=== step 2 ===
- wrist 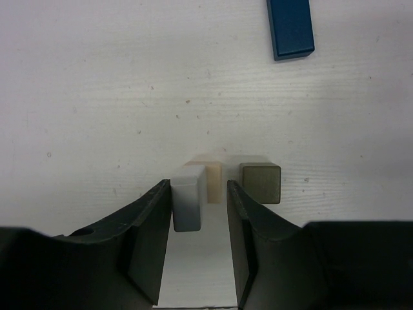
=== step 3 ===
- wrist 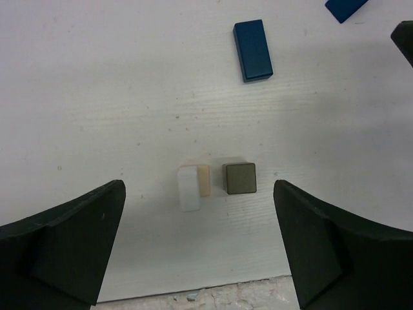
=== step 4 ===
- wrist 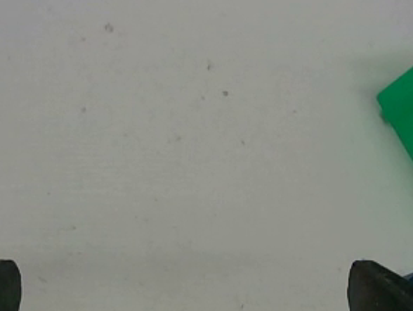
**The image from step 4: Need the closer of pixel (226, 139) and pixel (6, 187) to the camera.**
Pixel (6, 187).

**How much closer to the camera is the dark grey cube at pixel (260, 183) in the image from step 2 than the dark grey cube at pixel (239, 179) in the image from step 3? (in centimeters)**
5.4 cm.

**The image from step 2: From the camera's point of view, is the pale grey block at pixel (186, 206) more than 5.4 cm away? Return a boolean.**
True

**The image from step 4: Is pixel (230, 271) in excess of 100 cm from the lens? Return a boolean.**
False

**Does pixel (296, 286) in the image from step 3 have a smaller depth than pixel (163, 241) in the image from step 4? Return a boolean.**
True

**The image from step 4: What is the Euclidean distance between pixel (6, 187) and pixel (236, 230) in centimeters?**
About 17.2 cm.

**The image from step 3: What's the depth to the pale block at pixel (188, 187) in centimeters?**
About 18.7 cm.

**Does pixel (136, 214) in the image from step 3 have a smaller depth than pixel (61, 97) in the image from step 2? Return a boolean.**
False

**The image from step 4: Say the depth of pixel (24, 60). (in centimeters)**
About 40.3 cm.

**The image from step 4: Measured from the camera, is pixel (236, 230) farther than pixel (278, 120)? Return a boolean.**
False

